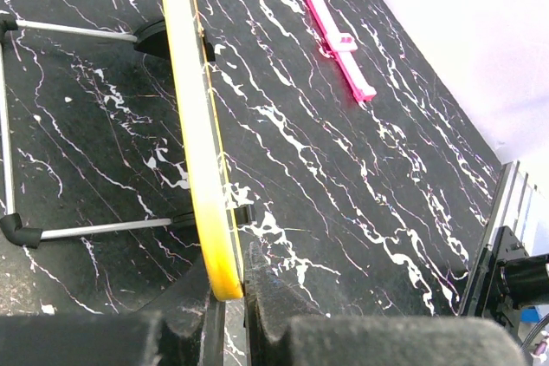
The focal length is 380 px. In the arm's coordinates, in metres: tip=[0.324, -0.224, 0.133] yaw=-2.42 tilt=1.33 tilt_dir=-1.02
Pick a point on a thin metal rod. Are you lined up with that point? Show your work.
Thin metal rod: at (23, 23)
Where the gripper would land if it went straight down: (134, 296)
Error right in the image ≈ -0.104 m
Error up in the image ≈ 0.182 m
Image right, in the arm's axes = (cos(yaw), sin(yaw)) = (cos(-2.42), sin(-2.42)) = (-0.751, -0.661)
Image up, in the arm's axes = (-sin(yaw), cos(yaw)) = (0.661, -0.751)
Move = error right × image right + error up × image up = -0.104 × (-0.751, -0.661) + 0.182 × (0.661, -0.751) = (0.198, -0.068) m
Goal = tip + move = (0.324, -0.224) + (0.198, -0.068) = (0.522, -0.292) m
Distance to move = √(0.198² + (-0.068)²) = 0.209 m
Lined up (within 0.02 m)? 0.209 ≥ 0.02, so no
